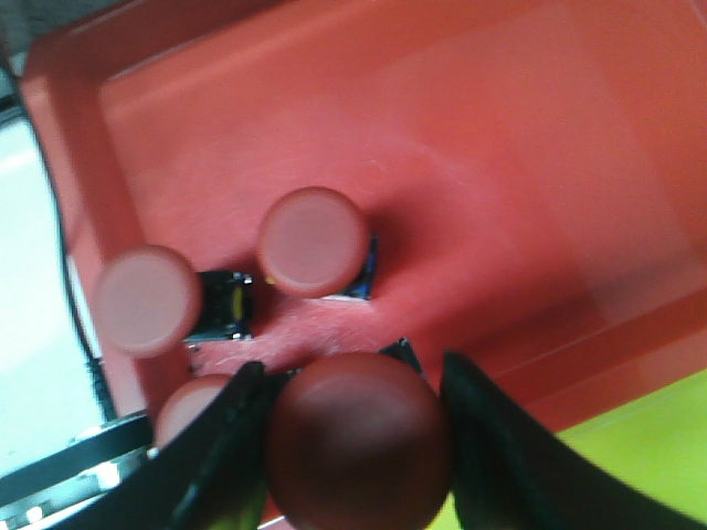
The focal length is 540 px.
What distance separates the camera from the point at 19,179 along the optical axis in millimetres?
286

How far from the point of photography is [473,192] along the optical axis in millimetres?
258

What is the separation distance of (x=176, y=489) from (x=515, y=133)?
233 mm

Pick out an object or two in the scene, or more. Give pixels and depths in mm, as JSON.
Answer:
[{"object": "red tray", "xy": [497, 166], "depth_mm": 259}, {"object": "yellow-green tray", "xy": [641, 453], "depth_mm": 231}, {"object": "red button", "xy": [359, 443], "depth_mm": 97}]

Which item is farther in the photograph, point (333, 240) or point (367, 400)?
point (333, 240)

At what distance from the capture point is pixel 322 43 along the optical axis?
27.9 centimetres

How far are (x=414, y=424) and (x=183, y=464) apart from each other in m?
0.041

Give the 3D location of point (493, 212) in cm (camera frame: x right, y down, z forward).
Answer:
(6.7, -1.9, 25.5)

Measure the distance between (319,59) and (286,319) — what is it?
13.3cm

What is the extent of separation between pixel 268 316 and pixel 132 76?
0.480 feet

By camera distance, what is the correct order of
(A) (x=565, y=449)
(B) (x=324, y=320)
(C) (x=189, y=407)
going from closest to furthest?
(A) (x=565, y=449), (C) (x=189, y=407), (B) (x=324, y=320)

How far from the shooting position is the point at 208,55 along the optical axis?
0.284m

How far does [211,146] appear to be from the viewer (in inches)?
10.83

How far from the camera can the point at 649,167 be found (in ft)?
0.825

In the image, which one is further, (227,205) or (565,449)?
(227,205)

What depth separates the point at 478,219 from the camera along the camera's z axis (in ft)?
0.837

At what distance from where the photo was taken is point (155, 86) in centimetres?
28.4

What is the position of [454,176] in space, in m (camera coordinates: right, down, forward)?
(0.050, -0.036, 0.260)
